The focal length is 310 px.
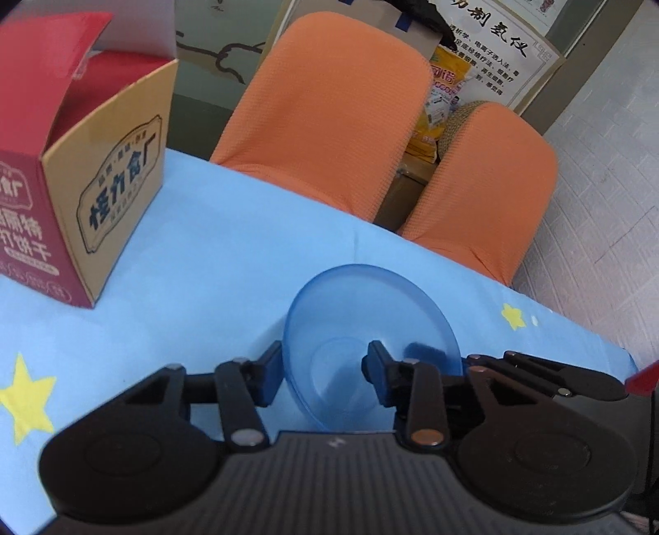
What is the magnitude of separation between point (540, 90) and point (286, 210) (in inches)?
47.36

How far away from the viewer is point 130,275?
16.3 cm

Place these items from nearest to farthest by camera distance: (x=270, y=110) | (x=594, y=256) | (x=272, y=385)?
(x=272, y=385), (x=270, y=110), (x=594, y=256)

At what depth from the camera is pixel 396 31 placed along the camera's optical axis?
66.6 centimetres

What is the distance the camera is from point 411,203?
3.245ft

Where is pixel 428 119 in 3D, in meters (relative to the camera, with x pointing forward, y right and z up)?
(0.904, 0.298, 0.518)

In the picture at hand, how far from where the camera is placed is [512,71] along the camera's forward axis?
818 millimetres

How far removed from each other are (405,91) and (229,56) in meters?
0.838

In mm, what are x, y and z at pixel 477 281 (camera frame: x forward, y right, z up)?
(316, 152, -8)

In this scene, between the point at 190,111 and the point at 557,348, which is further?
the point at 190,111

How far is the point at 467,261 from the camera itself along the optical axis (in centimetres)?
80.2

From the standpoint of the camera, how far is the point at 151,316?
6.16 inches

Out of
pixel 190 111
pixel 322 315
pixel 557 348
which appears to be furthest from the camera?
pixel 190 111

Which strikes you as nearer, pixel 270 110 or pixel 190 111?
pixel 270 110

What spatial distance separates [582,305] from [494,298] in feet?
2.017

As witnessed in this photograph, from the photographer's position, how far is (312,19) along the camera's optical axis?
478mm

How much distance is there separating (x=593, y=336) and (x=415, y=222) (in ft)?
1.602

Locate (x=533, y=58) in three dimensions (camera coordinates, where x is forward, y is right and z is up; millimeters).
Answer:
(740, 712, 792)

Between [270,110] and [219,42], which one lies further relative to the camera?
[219,42]

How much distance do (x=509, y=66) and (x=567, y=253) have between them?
0.707 metres

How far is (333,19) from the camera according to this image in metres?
0.479

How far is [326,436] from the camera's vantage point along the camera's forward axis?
60 millimetres

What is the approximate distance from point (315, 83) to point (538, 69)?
0.905 metres
